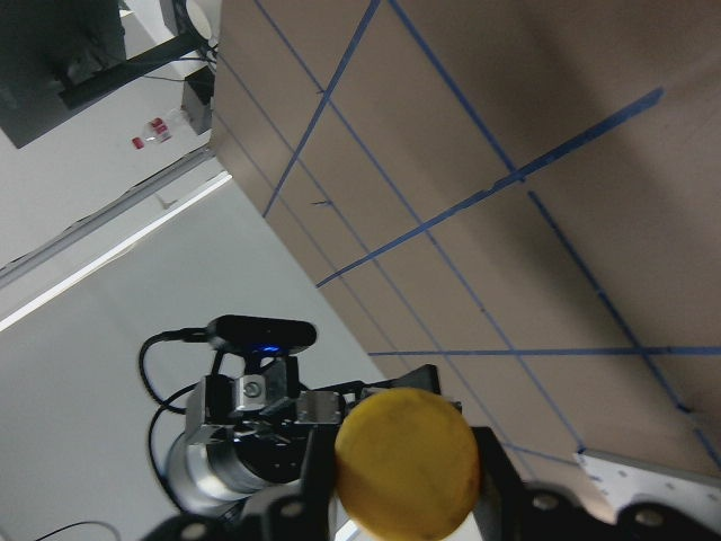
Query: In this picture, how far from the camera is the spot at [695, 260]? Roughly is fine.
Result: approx. 18 inches
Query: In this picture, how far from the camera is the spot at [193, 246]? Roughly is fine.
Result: approx. 98 inches
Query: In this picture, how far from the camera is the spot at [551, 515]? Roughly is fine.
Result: approx. 4 inches
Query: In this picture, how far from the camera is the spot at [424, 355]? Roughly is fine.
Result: approx. 44 inches
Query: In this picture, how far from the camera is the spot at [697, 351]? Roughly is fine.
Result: approx. 20 inches
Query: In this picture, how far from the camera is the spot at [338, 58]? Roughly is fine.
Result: approx. 27 inches
